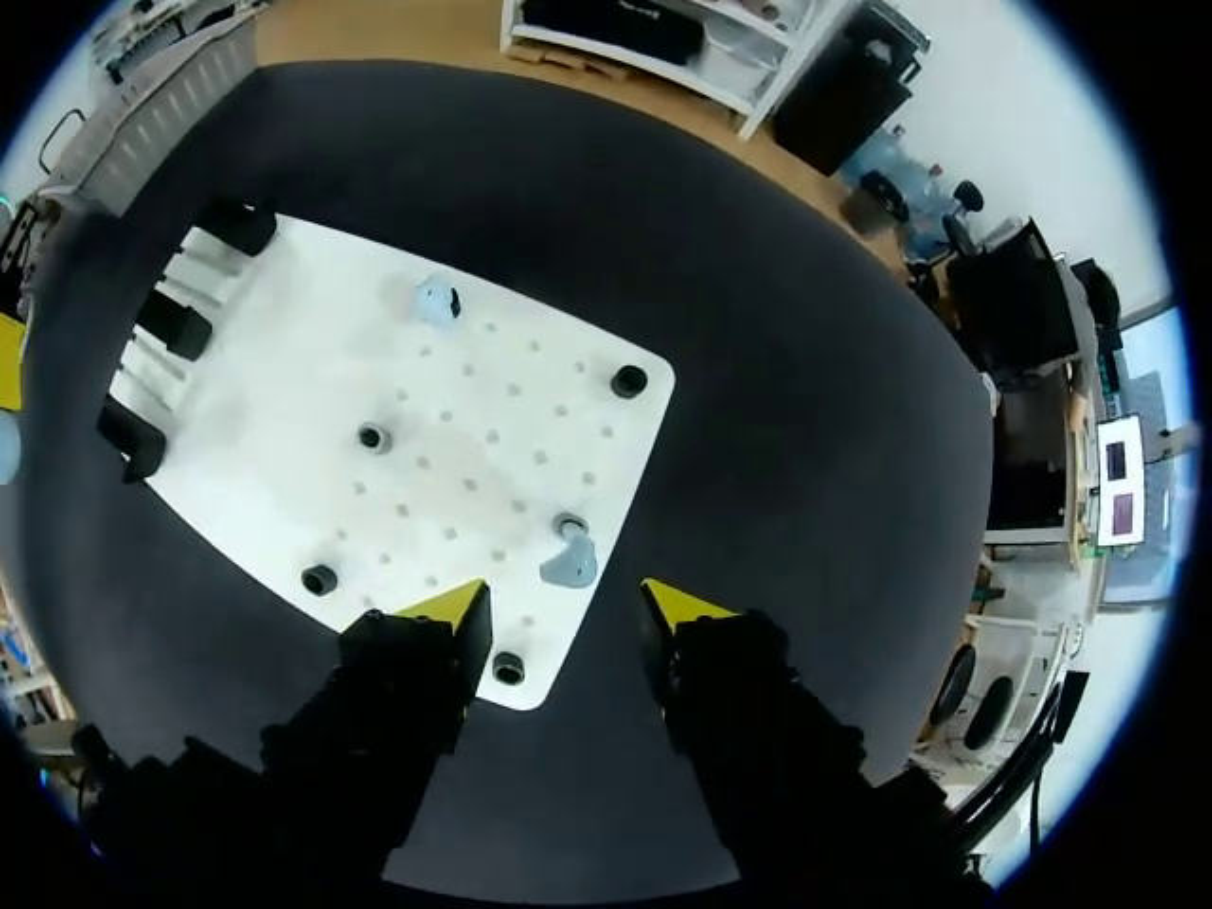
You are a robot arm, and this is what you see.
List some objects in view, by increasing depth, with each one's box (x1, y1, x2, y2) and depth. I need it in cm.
light blue plastic part: [540, 515, 598, 589]; 11.6 cm
light blue plastic part: [415, 278, 460, 328]; 12.2 cm
black cylindrical cap: [301, 564, 337, 597]; 12.3 cm
black cylindrical cap: [492, 651, 525, 686]; 12.8 cm
white perforated board: [112, 218, 674, 710]; 13.0 cm
black cylindrical cap: [358, 422, 392, 454]; 13.5 cm
black cylindrical cap: [610, 365, 648, 400]; 15.2 cm

